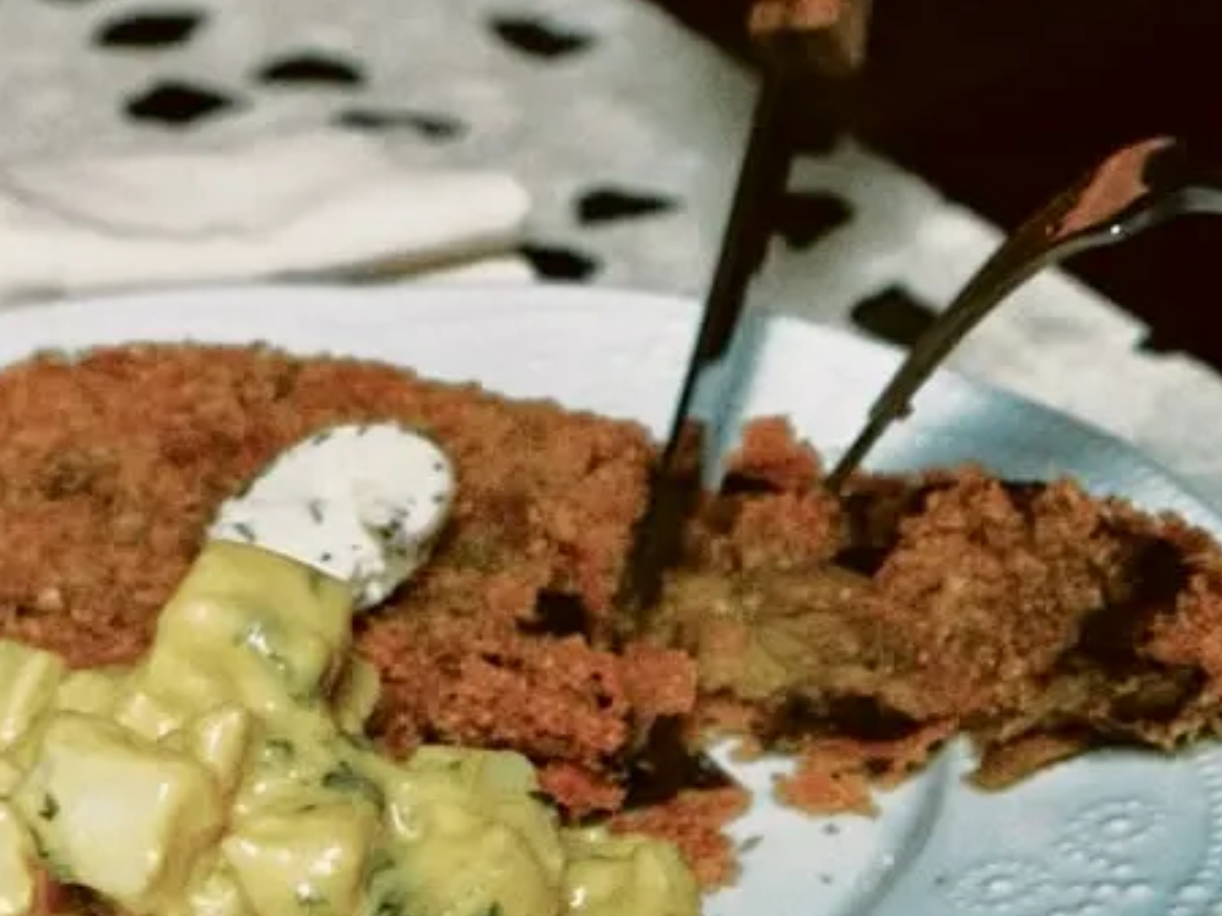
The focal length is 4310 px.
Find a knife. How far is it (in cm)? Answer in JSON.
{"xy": [773, 134], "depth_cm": 60.9}
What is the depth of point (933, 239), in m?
0.735
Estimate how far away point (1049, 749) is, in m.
0.557
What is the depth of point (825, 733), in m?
0.577
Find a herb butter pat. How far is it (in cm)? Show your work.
Pixel: (348, 505)
Endpoints: (209, 527), (456, 491)
Size in the image = √((456 - 209)² + (527 - 491)²) = 250 px
True size ≈ 3.3 cm
Depth = focal length · true size / size in the image = 4310 · 3.3 / 250 = 56.9 cm
